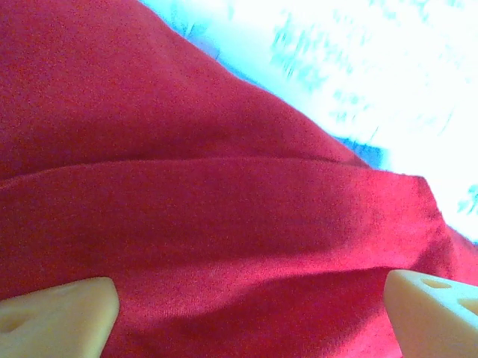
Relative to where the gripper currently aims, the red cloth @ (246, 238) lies 0 cm to the left and 1 cm up.
